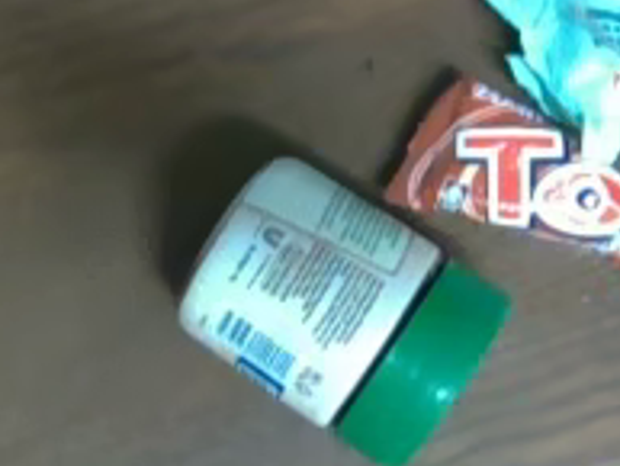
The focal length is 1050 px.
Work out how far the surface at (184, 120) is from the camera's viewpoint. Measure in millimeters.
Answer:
388 millimeters
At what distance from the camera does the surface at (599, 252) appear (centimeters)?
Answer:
37.9 centimeters
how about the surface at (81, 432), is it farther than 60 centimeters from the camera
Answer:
No
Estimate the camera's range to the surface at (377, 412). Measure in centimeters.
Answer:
31.5 centimeters
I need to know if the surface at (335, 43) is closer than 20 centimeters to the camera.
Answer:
No
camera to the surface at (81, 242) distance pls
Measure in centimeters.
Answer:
37.6 centimeters
